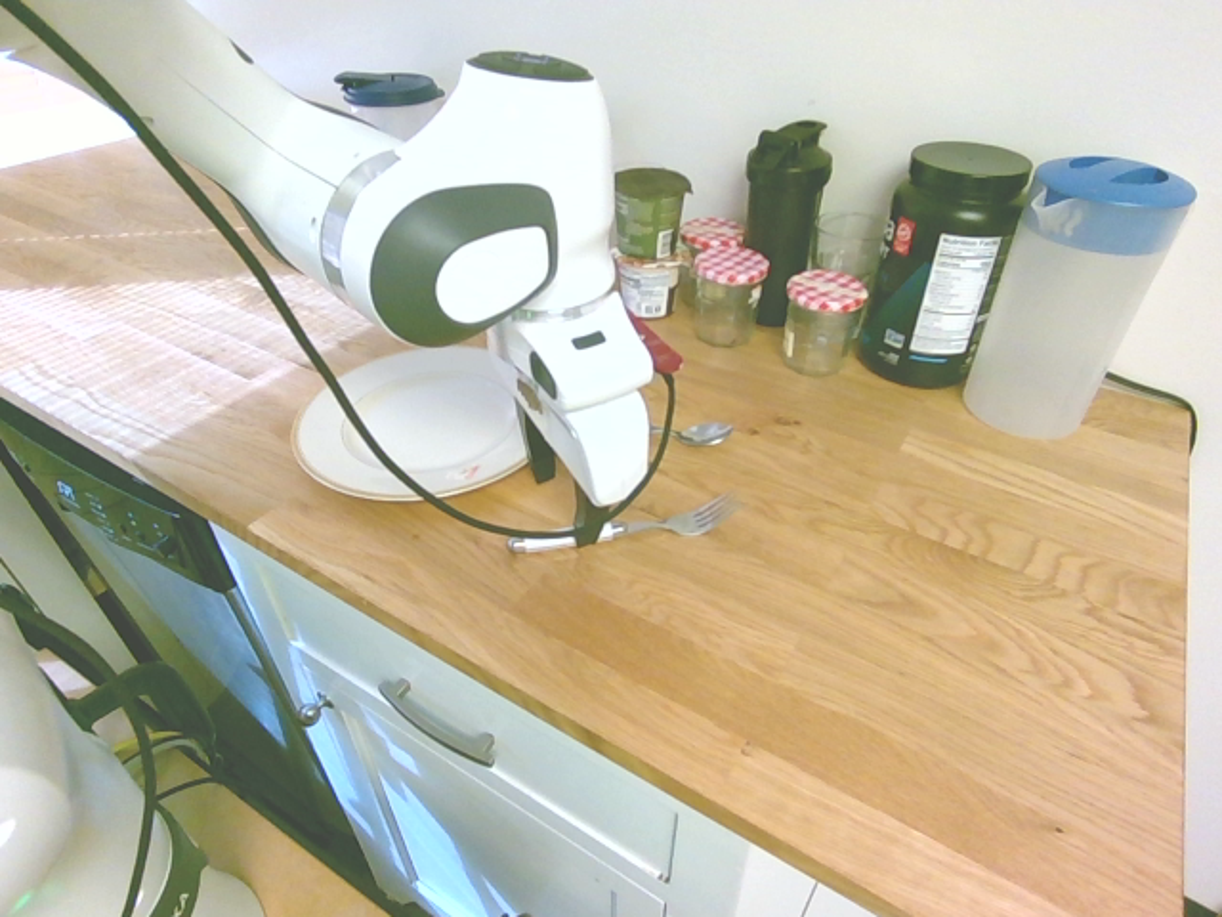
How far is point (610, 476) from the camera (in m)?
0.48
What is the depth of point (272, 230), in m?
0.41
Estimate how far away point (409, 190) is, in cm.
35.7
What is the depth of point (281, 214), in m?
0.41
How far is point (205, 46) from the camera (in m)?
0.35
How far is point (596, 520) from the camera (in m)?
0.57
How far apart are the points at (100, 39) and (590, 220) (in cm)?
23.3
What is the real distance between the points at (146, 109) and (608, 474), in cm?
30.1
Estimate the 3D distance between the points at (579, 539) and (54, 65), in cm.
41.1
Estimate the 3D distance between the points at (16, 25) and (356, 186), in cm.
15.3
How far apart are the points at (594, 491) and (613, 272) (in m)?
0.14
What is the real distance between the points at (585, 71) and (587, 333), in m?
0.14
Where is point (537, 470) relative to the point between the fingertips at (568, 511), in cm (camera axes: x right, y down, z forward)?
-2.7, -3.3, 1.3
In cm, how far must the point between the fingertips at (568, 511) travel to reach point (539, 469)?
4.5
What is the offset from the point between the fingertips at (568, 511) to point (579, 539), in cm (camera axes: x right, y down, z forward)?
1.2, 1.9, -4.6
